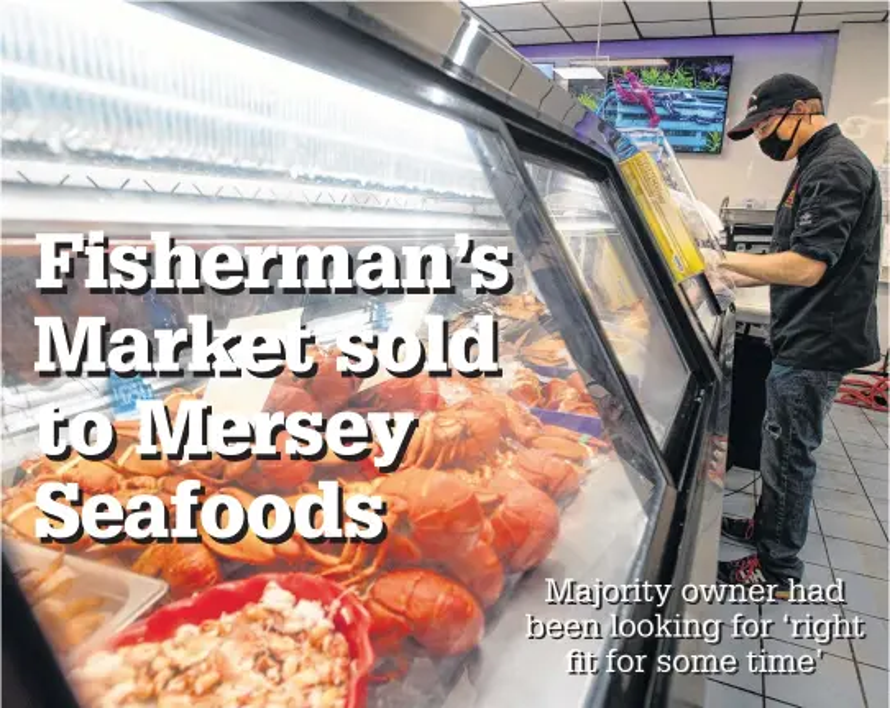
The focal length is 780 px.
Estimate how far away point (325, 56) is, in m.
1.03
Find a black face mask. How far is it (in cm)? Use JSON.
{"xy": [777, 142], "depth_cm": 254.1}
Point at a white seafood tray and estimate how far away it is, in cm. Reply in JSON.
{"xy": [96, 582], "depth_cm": 109.9}
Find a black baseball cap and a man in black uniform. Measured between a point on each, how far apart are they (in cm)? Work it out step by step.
Black baseball cap: at (774, 101), depth ≈ 249.5 cm
Man in black uniform: at (807, 311), depth ≈ 243.6 cm
Difference in the image plane ≈ 67.6 cm
Depth difference = 249.5 - 243.6 = 5.9 cm
Straight-line distance = sqrt(difference in the image plane^2 + depth difference^2) = sqrt(67.6^2 + 5.9^2) = 67.9 cm
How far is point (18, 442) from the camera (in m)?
1.34
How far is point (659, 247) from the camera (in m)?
1.94
